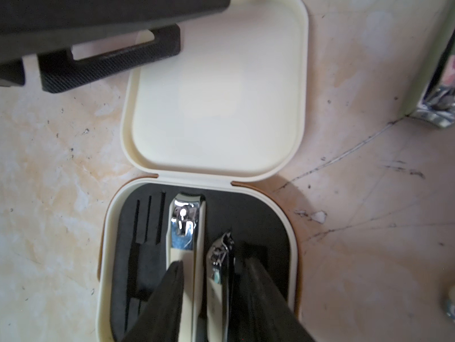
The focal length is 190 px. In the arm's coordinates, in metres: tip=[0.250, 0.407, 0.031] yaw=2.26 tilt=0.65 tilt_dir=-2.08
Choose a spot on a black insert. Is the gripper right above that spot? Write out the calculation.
Black insert: at (260, 213)
Going straight down, the gripper lands at: (214, 275)
Offset right in the picture ≈ 0.024 m
Offset up in the picture ≈ 0.029 m
Picture right, in the arm's axes = (cos(yaw), sin(yaw)) = (cos(2.26), sin(2.26)) = (-0.636, 0.772)
Picture up, in the arm's axes = (-sin(yaw), cos(yaw)) = (-0.772, -0.636)
Move = offset right × picture right + offset up × picture up = 0.024 × (-0.636, 0.772) + 0.029 × (-0.772, -0.636) = (-0.038, 0.000) m
Target = tip + move = (0.250, 0.407) + (-0.038, 0.000) = (0.212, 0.407) m
Length of the move = √((-0.038)² + 0.000²) = 0.038 m
Lined up (within 0.02 m)? 0.038 ≥ 0.02, so no
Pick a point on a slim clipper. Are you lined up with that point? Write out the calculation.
Slim clipper: at (221, 255)
Going straight down, the gripper lands at: (214, 275)
Offset right in the picture ≈ 0.003 m
Offset up in the picture ≈ 0.009 m
Picture right, in the arm's axes = (cos(yaw), sin(yaw)) = (cos(2.26), sin(2.26)) = (-0.636, 0.772)
Picture up, in the arm's axes = (-sin(yaw), cos(yaw)) = (-0.772, -0.636)
Move = offset right × picture right + offset up × picture up = 0.003 × (-0.636, 0.772) + 0.009 × (-0.772, -0.636) = (-0.009, -0.003) m
Target = tip + move = (0.250, 0.407) + (-0.009, -0.003) = (0.241, 0.404) m
Length of the move = √((-0.009)² + (-0.003)²) = 0.009 m
Lined up (within 0.02 m)? 0.009 < 0.02, so yes
